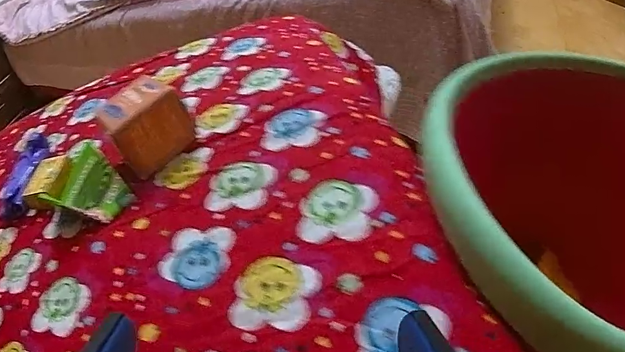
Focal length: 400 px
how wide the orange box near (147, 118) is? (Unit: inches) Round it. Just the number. 2
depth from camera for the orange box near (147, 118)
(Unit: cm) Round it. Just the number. 23
